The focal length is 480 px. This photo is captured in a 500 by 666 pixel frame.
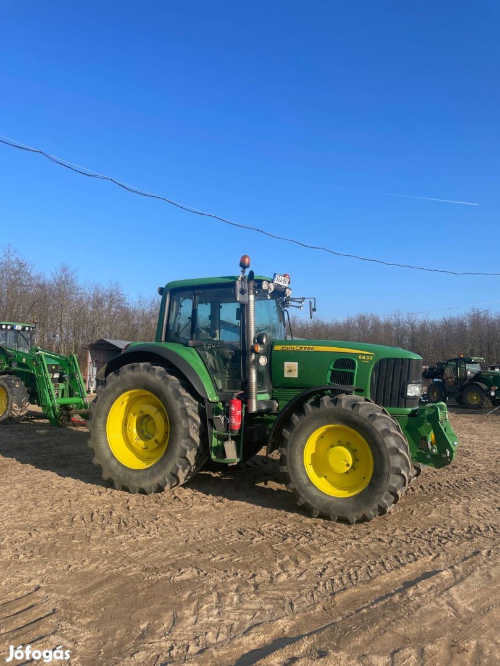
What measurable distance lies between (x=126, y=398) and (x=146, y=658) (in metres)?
3.42

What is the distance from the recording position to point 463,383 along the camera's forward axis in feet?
57.0

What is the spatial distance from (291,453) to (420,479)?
7.75 feet

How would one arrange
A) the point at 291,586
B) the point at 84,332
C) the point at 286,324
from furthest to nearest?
1. the point at 84,332
2. the point at 286,324
3. the point at 291,586

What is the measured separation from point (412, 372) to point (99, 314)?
28.3 meters

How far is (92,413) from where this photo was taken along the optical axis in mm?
5590

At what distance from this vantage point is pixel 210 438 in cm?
506

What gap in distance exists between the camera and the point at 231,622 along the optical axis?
2.77 metres

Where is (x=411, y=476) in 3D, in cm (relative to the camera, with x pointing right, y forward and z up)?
(168, 501, -149)

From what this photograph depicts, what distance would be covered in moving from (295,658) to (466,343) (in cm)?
3377

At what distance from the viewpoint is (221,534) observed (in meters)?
4.16

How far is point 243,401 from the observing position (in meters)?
5.12

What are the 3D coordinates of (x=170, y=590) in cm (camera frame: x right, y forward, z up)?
(-52, 315, -168)

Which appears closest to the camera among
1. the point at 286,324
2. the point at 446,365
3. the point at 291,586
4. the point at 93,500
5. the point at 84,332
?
the point at 291,586

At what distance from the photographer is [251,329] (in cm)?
511

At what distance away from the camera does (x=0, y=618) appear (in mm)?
2770

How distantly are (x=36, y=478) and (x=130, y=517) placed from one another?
6.43ft

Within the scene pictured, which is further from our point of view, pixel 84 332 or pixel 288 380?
pixel 84 332

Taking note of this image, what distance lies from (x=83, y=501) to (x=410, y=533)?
321 cm

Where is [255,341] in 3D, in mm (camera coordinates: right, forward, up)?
(63, 5172, -96)

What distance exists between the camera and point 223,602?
3004 millimetres

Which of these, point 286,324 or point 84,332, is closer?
point 286,324

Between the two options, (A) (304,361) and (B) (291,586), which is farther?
(A) (304,361)
